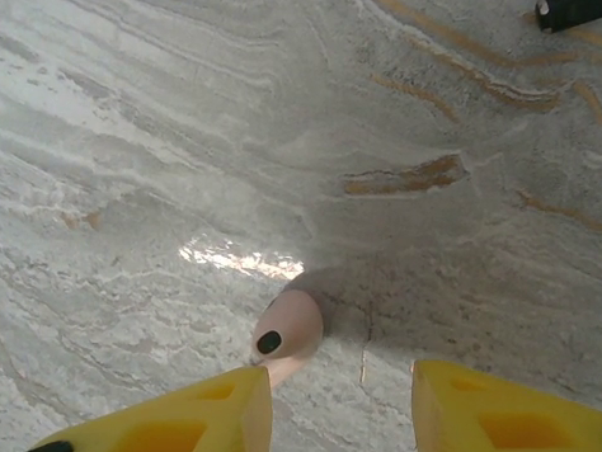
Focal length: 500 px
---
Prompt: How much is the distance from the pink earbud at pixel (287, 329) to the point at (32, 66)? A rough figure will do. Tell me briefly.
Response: 9 cm

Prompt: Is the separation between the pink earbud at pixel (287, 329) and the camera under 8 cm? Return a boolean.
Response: false

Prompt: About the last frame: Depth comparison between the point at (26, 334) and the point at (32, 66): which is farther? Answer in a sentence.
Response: The point at (26, 334) is further away.

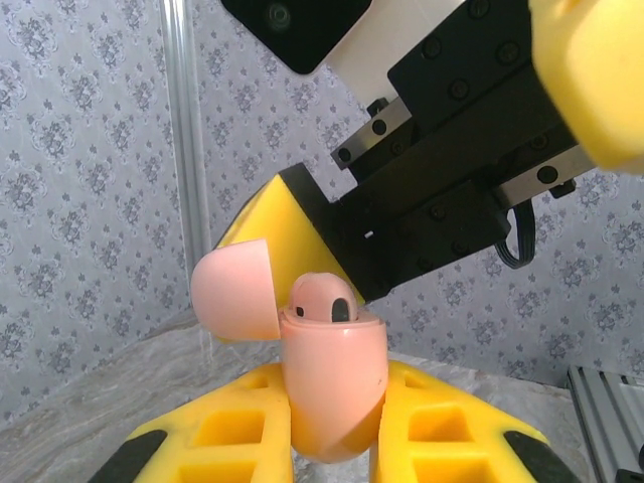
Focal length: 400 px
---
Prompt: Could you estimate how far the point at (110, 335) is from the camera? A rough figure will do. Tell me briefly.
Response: 69 cm, roughly.

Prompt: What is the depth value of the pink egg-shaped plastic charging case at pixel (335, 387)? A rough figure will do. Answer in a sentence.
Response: The camera is 7 cm from the pink egg-shaped plastic charging case at pixel (335, 387).

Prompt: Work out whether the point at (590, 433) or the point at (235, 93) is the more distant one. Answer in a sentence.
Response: The point at (235, 93) is deeper.

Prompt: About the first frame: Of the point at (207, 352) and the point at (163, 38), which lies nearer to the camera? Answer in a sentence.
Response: The point at (163, 38) is in front.

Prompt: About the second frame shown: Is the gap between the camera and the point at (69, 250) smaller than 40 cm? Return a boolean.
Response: false

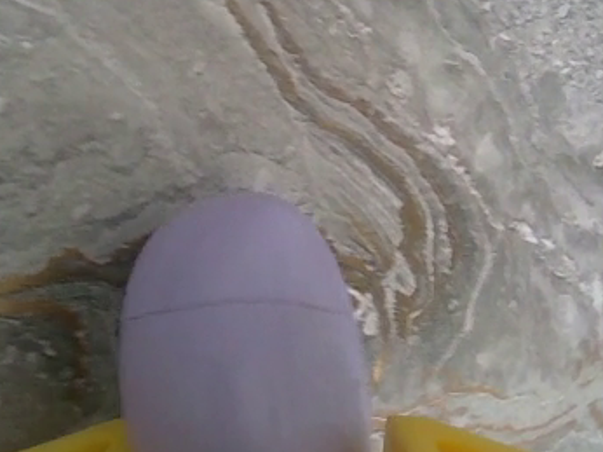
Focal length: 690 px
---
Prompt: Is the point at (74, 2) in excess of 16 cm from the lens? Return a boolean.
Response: false

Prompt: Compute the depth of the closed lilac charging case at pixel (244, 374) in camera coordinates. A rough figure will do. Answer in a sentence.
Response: It's 7 cm away.

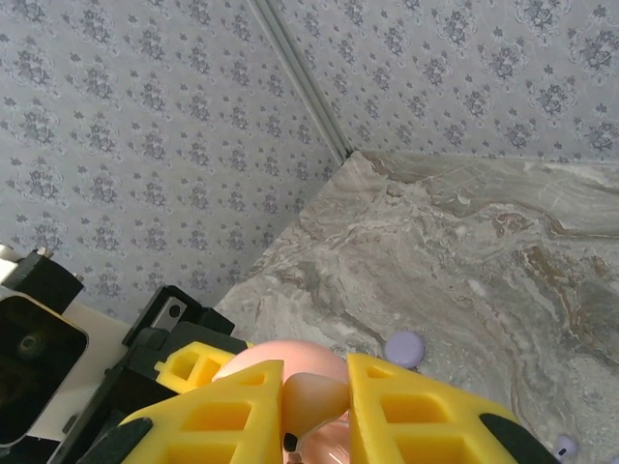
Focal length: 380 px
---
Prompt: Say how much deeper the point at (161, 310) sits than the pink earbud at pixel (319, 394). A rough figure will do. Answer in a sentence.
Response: The point at (161, 310) sits 8 cm further back.

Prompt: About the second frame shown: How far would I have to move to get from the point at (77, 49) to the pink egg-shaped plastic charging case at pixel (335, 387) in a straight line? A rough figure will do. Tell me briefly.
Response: Approximately 68 cm.

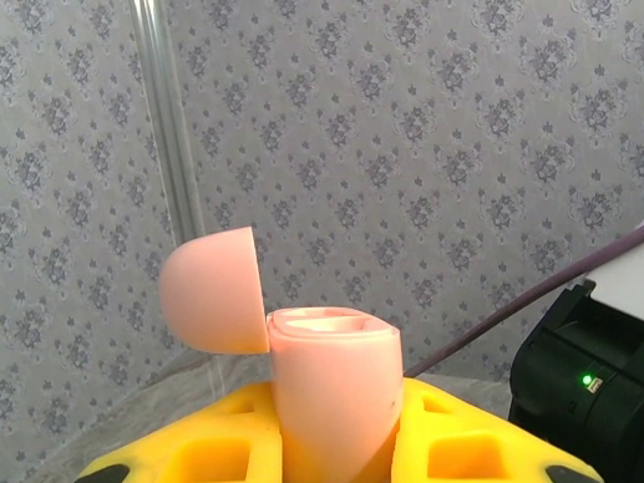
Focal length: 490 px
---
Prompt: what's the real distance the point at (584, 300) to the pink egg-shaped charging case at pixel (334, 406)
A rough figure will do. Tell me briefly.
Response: Somewhere around 19 cm.

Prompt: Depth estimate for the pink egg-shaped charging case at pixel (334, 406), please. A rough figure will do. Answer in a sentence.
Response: It's about 7 cm away.

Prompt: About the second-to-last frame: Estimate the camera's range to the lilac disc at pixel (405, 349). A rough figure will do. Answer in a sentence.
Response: It's about 47 cm away.

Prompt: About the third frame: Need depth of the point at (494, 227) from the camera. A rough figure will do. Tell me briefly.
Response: 15 cm from the camera.

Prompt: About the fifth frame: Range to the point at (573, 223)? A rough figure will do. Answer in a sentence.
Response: Its depth is about 66 cm.

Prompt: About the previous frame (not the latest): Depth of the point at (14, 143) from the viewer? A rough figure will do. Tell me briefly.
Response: Estimated at 56 cm.

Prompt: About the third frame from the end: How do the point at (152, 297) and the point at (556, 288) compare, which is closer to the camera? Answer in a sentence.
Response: The point at (152, 297) is nearer.

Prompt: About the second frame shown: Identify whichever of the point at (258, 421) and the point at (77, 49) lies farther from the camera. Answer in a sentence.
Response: The point at (77, 49) is the farther one.

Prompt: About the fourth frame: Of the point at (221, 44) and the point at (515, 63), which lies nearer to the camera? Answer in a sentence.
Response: That's the point at (515, 63).

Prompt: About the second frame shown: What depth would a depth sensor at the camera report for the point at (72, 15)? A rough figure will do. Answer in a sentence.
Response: Its depth is about 56 cm.

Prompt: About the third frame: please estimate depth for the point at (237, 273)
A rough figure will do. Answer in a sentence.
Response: I'd estimate 8 cm.

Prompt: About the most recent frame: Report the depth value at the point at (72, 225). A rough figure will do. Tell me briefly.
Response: 68 cm.

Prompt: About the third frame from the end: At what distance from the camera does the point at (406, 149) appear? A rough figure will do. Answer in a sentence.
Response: Its depth is about 14 cm.

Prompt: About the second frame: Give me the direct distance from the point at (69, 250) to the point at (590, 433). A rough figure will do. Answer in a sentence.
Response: That's roughly 78 cm.

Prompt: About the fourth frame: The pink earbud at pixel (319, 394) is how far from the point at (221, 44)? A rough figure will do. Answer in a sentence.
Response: The distance is about 77 cm.

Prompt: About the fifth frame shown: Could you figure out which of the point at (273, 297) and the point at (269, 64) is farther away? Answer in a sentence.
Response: The point at (273, 297) lies farther out.

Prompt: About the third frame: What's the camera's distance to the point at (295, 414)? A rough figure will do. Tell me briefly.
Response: Roughly 7 cm from the viewpoint.

